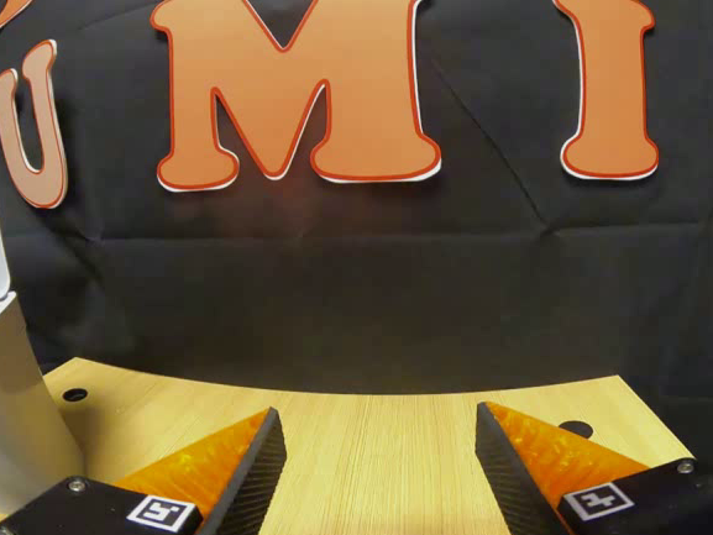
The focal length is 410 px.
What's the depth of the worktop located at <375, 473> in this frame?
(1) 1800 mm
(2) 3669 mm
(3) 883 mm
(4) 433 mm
4
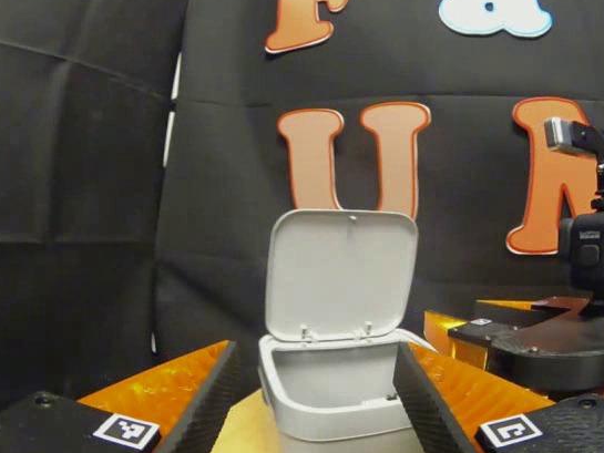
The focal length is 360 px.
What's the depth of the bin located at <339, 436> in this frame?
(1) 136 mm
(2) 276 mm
2
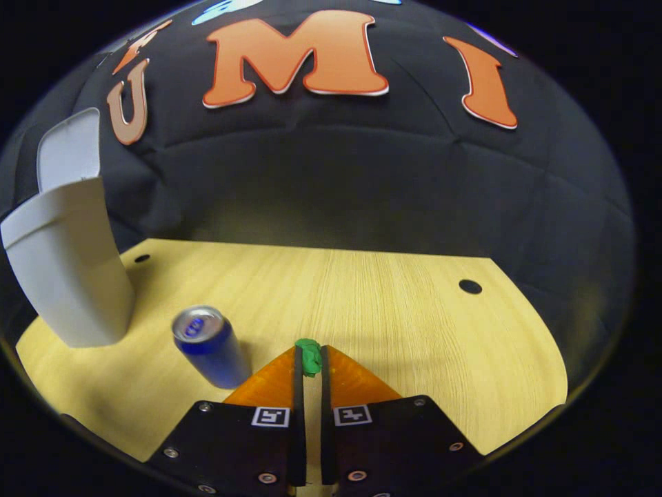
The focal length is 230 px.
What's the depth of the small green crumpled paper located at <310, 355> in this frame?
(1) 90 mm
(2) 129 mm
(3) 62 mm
2
